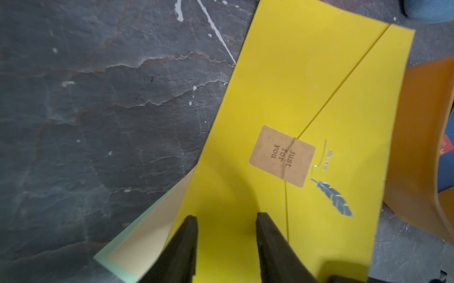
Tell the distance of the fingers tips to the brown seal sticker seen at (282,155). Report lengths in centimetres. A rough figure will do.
The separation between the fingertips and the brown seal sticker seen at (282,155) measures 6 cm.
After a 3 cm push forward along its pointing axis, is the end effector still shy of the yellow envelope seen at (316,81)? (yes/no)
yes
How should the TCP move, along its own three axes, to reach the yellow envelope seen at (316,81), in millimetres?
The TCP reaches the yellow envelope seen at (316,81) after a tool-frame translation of 65 mm right, 69 mm up and 57 mm forward.
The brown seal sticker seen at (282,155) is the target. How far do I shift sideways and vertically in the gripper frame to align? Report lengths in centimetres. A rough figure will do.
The alignment correction needed for the brown seal sticker seen at (282,155) in the gripper's frame is 4 cm right and 3 cm up.
